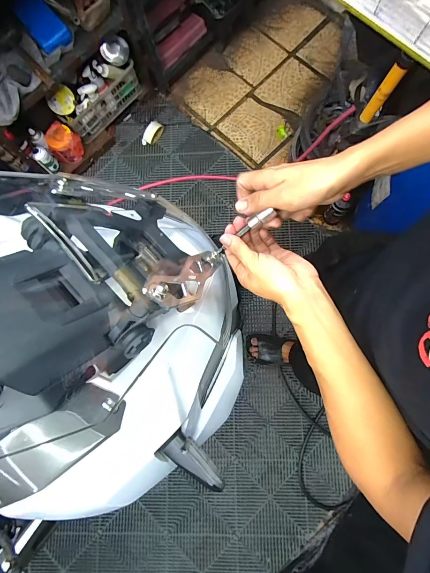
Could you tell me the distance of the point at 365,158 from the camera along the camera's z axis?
1.039 ft

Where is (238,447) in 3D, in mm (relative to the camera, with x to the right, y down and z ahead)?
(98, 670, 1268)

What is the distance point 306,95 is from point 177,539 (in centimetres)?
207.0

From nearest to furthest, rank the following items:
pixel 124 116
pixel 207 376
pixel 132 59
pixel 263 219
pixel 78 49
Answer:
pixel 263 219 → pixel 207 376 → pixel 78 49 → pixel 132 59 → pixel 124 116

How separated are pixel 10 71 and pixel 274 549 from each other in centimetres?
204.9

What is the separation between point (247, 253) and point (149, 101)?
1.475 meters

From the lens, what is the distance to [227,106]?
156.6 cm

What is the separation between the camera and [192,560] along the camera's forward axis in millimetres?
1180

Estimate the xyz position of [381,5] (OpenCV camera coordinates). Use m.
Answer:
(0.276, -0.464, 0.504)

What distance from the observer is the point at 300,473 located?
123.0 cm

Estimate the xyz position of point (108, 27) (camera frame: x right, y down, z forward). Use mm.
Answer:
(-419, -1020, 1208)

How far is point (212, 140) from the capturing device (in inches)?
59.71

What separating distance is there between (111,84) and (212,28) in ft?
1.921

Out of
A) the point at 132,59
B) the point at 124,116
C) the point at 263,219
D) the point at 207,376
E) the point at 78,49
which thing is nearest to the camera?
the point at 263,219

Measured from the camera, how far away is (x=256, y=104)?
5.017 ft

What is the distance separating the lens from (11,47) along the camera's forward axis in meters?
1.208

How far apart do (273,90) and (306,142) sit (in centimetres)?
44.4

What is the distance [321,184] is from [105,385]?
353 mm

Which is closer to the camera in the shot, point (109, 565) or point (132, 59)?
point (109, 565)

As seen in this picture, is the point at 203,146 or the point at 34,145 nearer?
the point at 34,145

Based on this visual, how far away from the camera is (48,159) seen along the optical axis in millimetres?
1330

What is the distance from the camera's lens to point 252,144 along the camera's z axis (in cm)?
150.7

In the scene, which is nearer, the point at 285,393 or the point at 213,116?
the point at 285,393
